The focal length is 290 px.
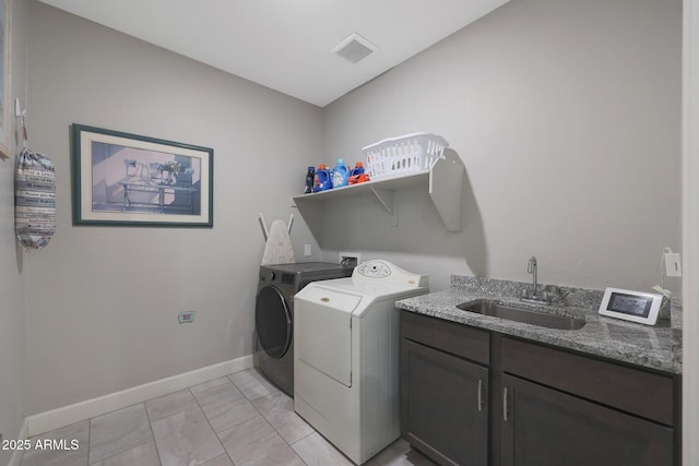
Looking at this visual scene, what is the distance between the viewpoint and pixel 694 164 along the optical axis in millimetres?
558

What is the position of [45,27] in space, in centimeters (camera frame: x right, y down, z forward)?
(-184, -124, 173)

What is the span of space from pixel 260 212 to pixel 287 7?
157 centimetres

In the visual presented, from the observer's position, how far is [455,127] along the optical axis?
1.96m

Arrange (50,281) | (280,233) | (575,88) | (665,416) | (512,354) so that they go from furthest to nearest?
(280,233) > (50,281) > (575,88) > (512,354) > (665,416)

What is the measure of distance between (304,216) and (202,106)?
1308mm

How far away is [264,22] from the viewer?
6.07 feet

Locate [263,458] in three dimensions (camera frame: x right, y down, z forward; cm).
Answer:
(-46, 121, 153)

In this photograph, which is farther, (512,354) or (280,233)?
(280,233)

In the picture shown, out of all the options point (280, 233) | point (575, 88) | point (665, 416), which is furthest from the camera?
point (280, 233)

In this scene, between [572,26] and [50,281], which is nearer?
[572,26]

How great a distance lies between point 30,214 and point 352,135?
2278mm

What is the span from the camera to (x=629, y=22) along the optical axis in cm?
133

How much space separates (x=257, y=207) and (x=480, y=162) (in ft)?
6.20

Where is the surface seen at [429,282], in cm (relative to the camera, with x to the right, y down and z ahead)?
(59, 36, 209)

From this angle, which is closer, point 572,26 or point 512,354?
point 512,354

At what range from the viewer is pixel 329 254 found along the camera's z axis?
3.03 meters

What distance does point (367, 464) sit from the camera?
4.96 ft

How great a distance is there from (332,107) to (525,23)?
5.99 ft

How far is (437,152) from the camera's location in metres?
1.86

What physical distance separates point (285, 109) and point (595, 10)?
2.34 meters

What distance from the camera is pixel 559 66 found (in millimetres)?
1517

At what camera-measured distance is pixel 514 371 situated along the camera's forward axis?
1117 mm
